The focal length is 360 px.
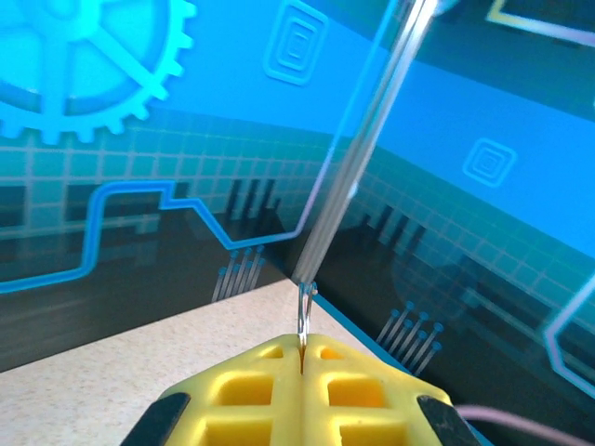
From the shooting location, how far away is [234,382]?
0.231 feet

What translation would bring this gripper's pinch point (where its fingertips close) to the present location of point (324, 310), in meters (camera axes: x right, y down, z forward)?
(0.067, 0.186, 0.810)

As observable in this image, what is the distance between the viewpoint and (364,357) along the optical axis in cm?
7.7

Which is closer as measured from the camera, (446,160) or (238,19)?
(238,19)

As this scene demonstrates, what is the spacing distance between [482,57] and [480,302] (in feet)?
1.540

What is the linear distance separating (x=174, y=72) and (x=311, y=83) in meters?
0.265

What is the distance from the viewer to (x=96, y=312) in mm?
569

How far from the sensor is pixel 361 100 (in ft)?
2.535

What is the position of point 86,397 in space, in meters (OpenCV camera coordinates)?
(-0.303, 0.251, 0.515)

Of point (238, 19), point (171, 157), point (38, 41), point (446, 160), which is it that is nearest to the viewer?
point (38, 41)

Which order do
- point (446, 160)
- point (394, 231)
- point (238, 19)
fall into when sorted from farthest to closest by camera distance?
point (394, 231), point (446, 160), point (238, 19)

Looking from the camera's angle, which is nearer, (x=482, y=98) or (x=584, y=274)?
(x=584, y=274)

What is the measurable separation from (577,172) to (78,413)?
846mm

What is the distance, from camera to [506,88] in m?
0.644

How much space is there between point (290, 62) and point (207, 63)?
154mm

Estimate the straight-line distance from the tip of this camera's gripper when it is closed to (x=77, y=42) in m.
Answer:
0.422

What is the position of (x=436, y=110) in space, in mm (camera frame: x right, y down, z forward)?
(281, -227, 727)

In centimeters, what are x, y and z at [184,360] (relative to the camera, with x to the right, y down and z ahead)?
(-19.7, 24.2, 62.8)

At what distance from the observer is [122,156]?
469 mm

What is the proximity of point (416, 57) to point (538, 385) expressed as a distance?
2.223 feet

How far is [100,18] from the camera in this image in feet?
1.226

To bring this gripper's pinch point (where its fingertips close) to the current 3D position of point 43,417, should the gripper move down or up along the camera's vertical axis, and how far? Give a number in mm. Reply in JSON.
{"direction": "down", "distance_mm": 224}

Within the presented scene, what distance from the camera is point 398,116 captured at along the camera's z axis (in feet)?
2.559

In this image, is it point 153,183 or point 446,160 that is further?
point 446,160

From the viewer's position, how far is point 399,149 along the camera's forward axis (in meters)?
0.787

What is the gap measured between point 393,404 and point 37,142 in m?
0.463

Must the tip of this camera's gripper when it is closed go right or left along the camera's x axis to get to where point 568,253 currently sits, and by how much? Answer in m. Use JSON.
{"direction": "right", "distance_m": 0.464}
